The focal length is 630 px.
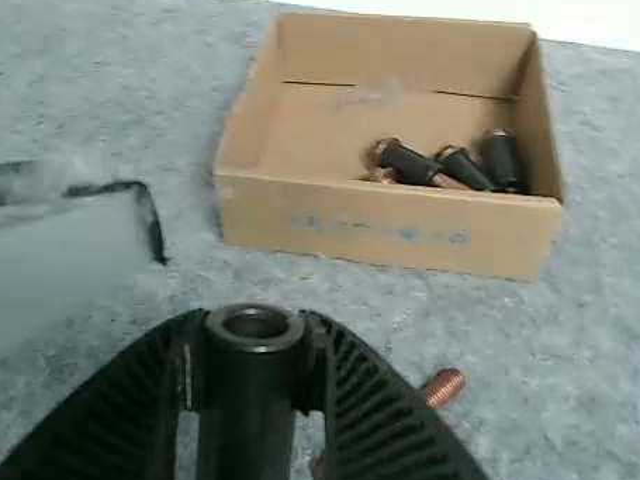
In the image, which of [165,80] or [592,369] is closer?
[592,369]

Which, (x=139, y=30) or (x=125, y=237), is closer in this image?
(x=125, y=237)

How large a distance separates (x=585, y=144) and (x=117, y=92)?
0.288 metres

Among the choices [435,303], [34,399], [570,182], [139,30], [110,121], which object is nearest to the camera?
[34,399]

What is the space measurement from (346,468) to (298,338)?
0.100 feet

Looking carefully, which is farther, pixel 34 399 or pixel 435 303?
pixel 435 303

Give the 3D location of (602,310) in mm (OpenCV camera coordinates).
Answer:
(122, 30, 285)

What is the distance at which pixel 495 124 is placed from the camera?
375mm

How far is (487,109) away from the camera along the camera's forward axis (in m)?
0.385

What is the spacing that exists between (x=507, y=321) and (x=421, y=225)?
5.5 centimetres

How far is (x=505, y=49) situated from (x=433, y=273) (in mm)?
152

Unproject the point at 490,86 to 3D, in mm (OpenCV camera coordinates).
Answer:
(102, -92, 385)

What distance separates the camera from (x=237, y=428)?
0.116 m

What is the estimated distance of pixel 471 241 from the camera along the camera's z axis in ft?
0.928

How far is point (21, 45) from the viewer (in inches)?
17.53

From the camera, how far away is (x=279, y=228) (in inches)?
11.64

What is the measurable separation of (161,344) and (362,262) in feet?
0.648

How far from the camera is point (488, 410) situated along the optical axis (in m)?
0.253

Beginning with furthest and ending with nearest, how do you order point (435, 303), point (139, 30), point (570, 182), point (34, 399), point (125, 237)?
point (139, 30) > point (570, 182) > point (435, 303) > point (34, 399) > point (125, 237)

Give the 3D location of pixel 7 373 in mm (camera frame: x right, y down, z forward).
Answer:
(-131, 56, 264)

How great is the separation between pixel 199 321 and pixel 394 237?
0.582 feet

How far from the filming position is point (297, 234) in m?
0.297

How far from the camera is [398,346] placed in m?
0.271
